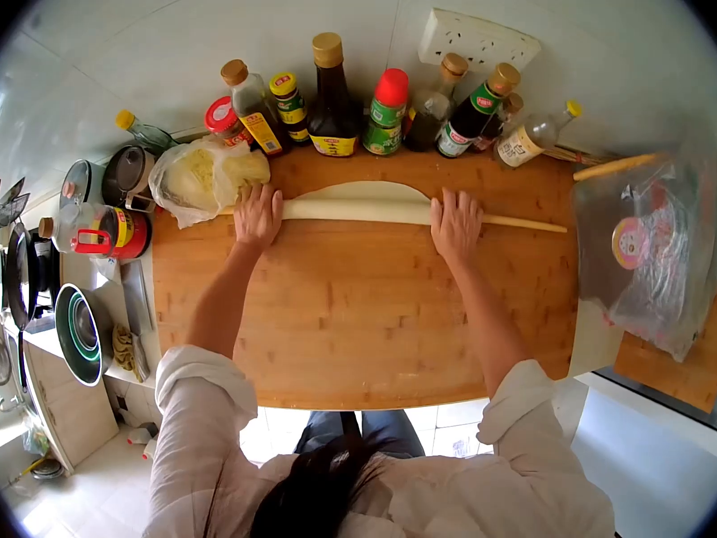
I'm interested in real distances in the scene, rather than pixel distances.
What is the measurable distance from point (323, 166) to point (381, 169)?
0.355 ft

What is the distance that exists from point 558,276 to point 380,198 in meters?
0.438

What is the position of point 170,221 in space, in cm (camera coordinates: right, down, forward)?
(-40.0, -10.3, 48.1)

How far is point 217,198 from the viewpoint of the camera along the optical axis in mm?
411

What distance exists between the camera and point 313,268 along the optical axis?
0.497 metres

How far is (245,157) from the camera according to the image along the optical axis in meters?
0.430

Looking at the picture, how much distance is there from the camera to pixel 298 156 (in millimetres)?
493

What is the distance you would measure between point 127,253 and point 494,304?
27.63 inches

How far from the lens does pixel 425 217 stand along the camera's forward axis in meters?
0.488

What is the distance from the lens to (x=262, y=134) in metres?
0.379

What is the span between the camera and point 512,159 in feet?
1.466

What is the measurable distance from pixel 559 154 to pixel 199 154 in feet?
2.532

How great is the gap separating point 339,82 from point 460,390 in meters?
0.568

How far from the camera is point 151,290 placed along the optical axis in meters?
0.489

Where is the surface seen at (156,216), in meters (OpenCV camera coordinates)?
(-0.456, -0.120, 0.489)

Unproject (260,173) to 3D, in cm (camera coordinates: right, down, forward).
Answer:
(-17.7, -17.4, 45.6)

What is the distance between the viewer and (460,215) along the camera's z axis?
0.443m
